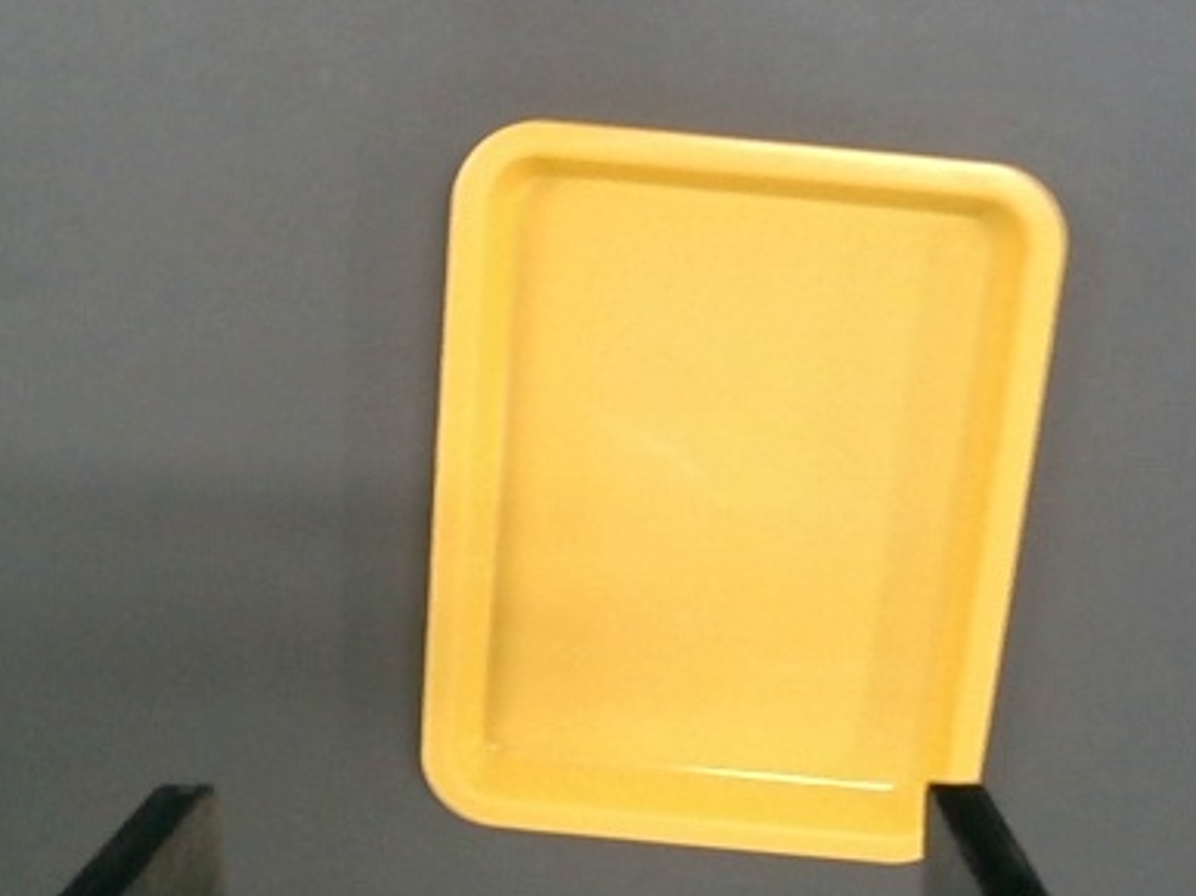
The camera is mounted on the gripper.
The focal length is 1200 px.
Prompt: 200mm wide hole, the yellow tray near column 748, row 367 pass or not
Answer in JSON.
Response: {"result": false}

